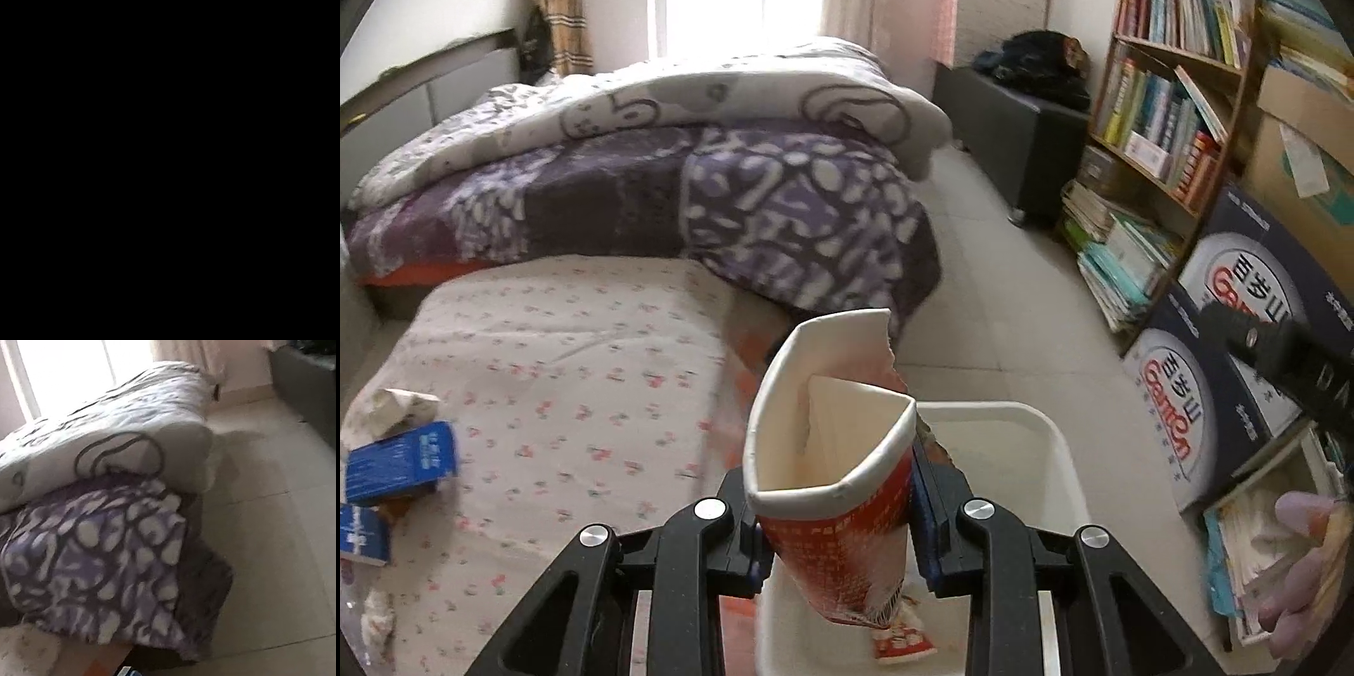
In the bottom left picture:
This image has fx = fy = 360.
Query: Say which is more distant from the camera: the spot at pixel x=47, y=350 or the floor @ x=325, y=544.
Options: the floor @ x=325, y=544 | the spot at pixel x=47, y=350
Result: the spot at pixel x=47, y=350
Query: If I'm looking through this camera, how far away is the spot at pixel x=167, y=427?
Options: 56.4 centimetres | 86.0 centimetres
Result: 56.4 centimetres
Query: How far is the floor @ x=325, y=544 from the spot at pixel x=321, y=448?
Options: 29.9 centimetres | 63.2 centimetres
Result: 63.2 centimetres
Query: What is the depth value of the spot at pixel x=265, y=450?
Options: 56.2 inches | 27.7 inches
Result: 56.2 inches
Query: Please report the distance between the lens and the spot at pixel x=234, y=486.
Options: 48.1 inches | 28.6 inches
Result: 48.1 inches
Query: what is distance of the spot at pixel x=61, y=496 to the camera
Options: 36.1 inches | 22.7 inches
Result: 22.7 inches
